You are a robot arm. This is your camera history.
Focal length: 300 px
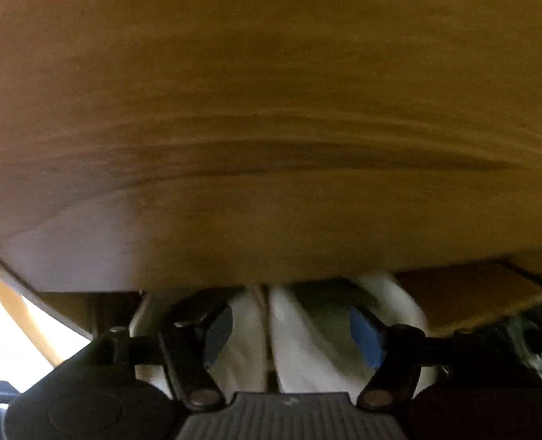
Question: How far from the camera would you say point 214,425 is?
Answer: It's roughly 4.3 cm from the lens.

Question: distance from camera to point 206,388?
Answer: Approximately 5.7 cm.

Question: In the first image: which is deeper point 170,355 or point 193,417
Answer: Point 170,355 is more distant.

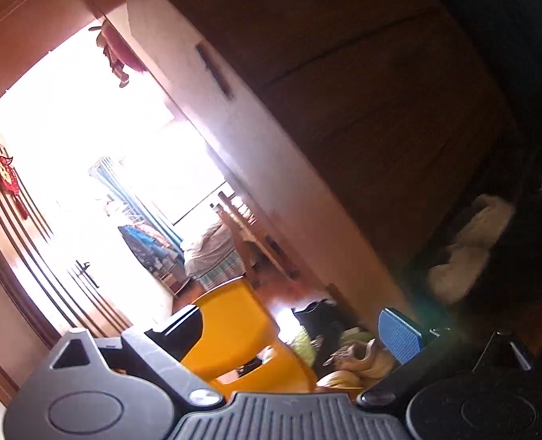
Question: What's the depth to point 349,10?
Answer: The camera is 40.2 cm from point 349,10.

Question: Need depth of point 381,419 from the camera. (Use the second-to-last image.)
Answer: It's 4.3 cm away.

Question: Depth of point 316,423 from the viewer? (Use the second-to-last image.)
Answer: Estimated at 4.4 cm.

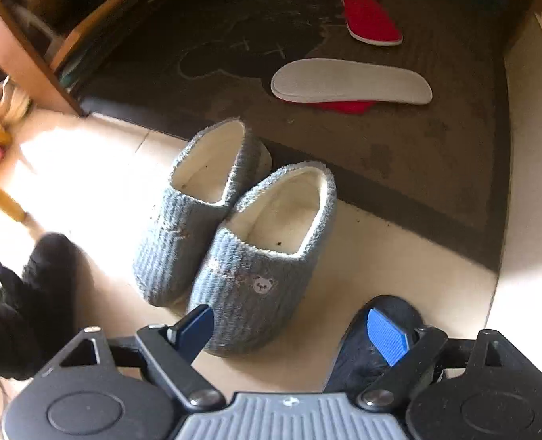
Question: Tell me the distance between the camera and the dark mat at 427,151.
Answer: 40.4 cm, roughly.

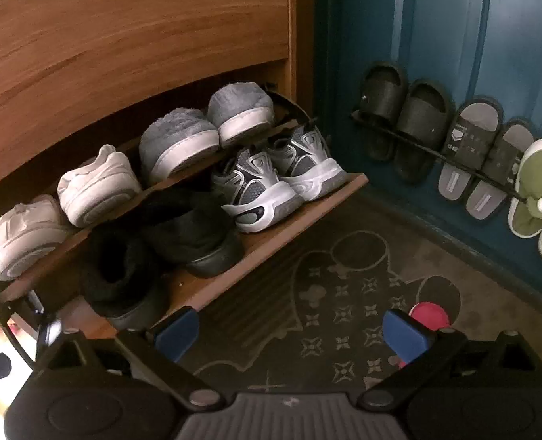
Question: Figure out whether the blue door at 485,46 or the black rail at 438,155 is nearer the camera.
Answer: The blue door, it seems.

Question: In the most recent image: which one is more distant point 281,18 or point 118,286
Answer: It's point 281,18.

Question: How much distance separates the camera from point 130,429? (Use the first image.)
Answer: 4.0 cm.

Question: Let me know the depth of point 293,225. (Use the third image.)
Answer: Looks like 36.2 cm.

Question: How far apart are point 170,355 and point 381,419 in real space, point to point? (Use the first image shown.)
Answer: Roughly 5.6 cm.

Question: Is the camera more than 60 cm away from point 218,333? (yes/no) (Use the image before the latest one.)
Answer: no

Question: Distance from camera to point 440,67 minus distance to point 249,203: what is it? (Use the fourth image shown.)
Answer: The gap is 10.9 cm.

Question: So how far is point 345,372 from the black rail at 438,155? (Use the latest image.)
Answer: Just about 49.3 cm.

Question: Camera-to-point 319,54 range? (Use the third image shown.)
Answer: The camera is 48.7 cm from point 319,54.

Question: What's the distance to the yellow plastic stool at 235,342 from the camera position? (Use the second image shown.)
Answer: Looks like 61.5 cm.

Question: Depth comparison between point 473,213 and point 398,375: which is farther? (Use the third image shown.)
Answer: Point 473,213 is the farther one.

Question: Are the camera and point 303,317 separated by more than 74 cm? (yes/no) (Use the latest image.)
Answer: no

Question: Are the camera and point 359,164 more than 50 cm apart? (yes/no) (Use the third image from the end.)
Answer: no

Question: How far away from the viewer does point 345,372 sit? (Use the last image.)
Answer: Point 345,372 sits about 44.3 cm away.

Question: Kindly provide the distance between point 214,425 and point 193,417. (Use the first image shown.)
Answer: I get 0.5 cm.

